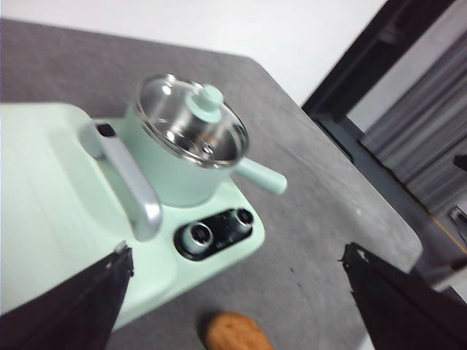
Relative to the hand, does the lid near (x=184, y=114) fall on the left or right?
Left, no doubt.
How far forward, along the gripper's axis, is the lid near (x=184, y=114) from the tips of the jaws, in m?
Roughly 0.331m.
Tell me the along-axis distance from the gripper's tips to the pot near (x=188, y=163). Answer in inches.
The pot near (x=188, y=163) is 9.6in ahead.
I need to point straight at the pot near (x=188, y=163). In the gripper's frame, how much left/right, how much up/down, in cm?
The gripper should go 5.7cm left and 4.6cm down.
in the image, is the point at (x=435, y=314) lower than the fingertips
Yes.
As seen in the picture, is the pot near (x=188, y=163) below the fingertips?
No.
